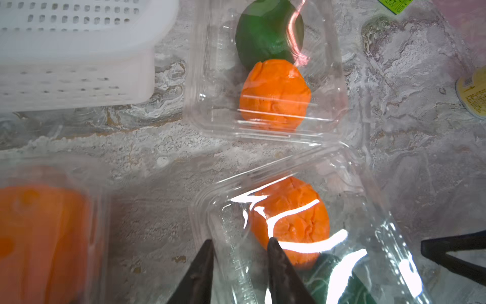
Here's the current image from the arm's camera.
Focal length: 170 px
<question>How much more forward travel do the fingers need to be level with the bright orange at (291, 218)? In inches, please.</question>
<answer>1.3</answer>
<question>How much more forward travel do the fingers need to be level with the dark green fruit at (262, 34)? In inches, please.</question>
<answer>5.2</answer>
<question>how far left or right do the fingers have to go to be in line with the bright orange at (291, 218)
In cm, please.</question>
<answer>3.9 right</answer>
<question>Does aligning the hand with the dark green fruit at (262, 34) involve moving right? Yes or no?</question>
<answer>yes</answer>
